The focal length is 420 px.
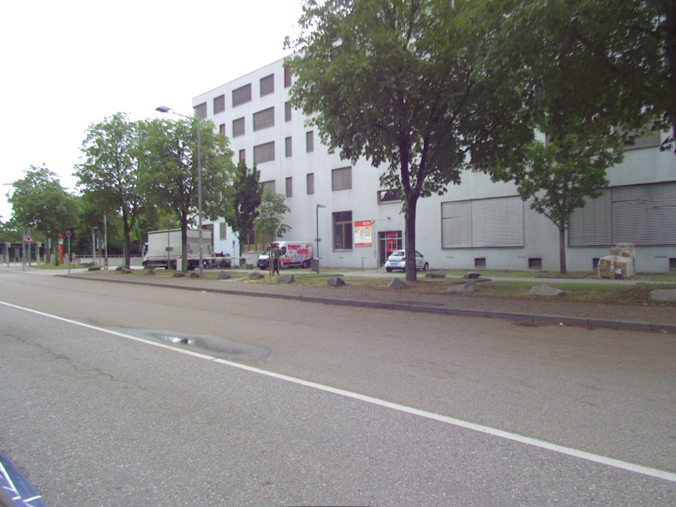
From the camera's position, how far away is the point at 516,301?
10950mm

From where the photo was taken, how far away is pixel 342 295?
13.6m

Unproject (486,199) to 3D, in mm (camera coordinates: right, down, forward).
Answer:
(10331, -3669, 29488)

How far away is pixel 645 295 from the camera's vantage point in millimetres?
10577

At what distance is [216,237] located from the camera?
1948 inches

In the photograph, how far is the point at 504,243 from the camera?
28717mm

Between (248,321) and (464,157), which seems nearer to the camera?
(248,321)

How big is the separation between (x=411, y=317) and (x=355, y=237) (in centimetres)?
2679

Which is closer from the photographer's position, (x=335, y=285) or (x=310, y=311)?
(x=310, y=311)

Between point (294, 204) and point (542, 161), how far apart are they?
925 inches

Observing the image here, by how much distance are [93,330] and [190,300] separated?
5.74 meters

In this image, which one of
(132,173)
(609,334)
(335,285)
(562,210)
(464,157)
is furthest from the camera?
(132,173)

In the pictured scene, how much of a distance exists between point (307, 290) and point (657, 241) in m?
20.5

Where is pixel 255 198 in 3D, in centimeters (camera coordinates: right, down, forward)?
(-781, -506, 3967)

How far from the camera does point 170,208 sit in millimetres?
26733

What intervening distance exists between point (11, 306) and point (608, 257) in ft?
81.9

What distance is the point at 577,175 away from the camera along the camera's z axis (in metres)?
25.8

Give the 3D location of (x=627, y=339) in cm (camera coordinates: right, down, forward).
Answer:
(474, 137, 698)

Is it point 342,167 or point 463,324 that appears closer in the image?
point 463,324

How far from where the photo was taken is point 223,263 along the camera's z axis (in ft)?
128

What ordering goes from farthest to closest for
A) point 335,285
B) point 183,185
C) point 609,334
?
point 183,185
point 335,285
point 609,334

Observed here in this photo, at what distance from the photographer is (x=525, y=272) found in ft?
88.0

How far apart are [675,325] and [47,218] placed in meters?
46.6
